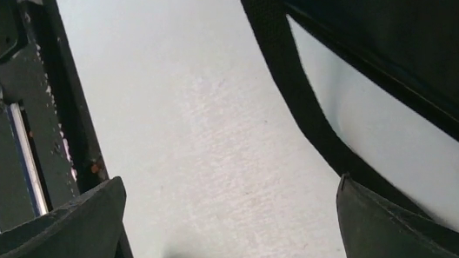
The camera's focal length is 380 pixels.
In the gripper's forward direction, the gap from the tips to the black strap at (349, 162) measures 56 mm.
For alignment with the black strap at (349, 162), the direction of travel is right.
